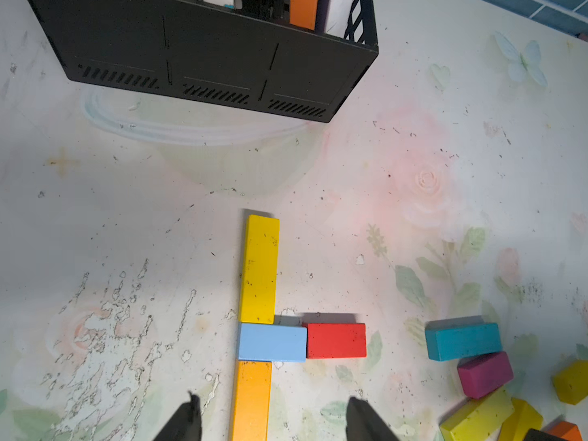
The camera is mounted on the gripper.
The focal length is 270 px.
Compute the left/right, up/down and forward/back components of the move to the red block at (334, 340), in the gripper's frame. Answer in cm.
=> You'd move 5.4 centimetres right, 9.7 centimetres down and 12.3 centimetres forward.
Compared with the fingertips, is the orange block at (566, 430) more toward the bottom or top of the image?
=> The orange block at (566, 430) is nearer the bottom of the image than the fingertips.
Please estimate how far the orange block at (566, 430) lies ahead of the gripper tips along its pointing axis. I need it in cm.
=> 12.8 centimetres from the fingertips.
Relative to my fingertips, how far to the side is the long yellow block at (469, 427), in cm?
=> Estimate: 19.9 centimetres right.
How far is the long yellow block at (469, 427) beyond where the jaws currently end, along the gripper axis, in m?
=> Around 0.107 metres to go.
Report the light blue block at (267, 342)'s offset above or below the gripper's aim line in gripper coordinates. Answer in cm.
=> You'd move 8.6 centimetres down.
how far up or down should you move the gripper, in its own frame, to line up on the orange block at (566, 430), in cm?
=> It's 23.3 centimetres down in the gripper's frame.
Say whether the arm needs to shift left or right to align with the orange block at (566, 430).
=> The orange block at (566, 430)? right.
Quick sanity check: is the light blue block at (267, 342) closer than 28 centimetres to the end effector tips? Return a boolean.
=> true
